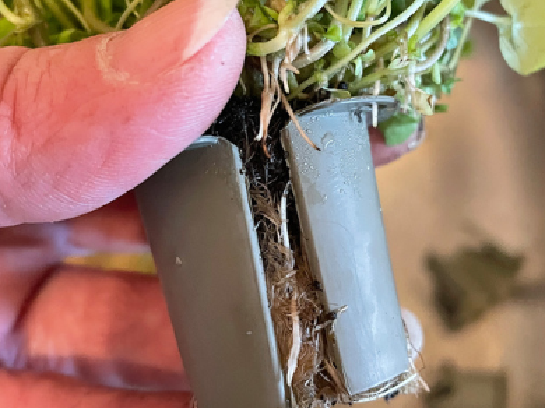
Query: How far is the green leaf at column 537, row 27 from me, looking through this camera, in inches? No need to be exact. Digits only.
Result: 4
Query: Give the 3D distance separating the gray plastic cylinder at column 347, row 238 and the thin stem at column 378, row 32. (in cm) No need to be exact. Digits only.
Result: 2
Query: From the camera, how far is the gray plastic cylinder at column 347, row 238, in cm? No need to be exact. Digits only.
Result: 9
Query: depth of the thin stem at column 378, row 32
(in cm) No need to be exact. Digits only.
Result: 8
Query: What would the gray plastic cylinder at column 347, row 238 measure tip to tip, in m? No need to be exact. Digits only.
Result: 0.03
